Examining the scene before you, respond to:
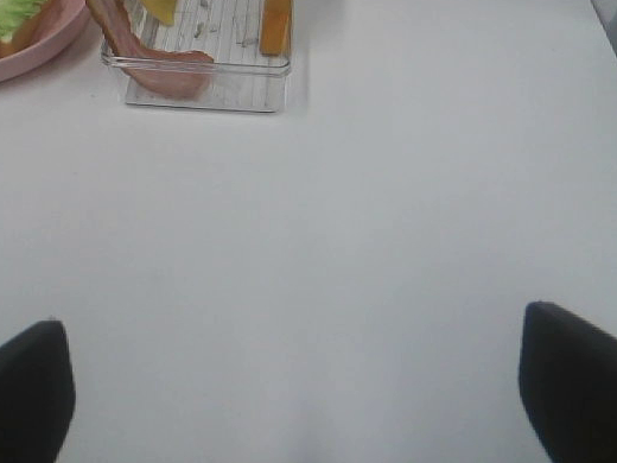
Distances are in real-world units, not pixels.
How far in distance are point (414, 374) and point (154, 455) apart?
14.9 cm

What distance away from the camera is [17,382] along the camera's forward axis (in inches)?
3.84

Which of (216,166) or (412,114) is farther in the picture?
(412,114)

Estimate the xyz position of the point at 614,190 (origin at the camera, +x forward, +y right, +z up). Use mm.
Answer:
(437, 219, 30)

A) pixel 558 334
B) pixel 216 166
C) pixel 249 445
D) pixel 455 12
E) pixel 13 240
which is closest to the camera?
pixel 558 334

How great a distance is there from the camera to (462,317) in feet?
1.218

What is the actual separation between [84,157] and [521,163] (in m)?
0.315

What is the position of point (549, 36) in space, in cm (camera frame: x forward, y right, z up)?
(52.6, 21.3, 17.3)

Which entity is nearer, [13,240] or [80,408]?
[80,408]

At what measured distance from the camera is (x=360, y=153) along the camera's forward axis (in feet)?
1.425

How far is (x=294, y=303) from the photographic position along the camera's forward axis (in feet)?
1.201

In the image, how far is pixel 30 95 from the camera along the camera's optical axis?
1.435 feet

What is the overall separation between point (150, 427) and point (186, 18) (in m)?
0.339

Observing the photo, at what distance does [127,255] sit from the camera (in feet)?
1.223

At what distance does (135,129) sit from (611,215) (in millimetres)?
343

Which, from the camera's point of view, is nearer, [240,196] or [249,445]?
[249,445]

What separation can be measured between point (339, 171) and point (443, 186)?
2.91 inches

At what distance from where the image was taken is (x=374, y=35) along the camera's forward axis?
1.666 ft

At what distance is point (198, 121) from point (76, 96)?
0.313ft

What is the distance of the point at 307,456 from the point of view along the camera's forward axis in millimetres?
321

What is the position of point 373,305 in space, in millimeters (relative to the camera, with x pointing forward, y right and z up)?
(370, 40, -45)

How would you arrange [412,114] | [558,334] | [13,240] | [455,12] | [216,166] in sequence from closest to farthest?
[558,334], [13,240], [216,166], [412,114], [455,12]

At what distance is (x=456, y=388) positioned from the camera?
0.348 m
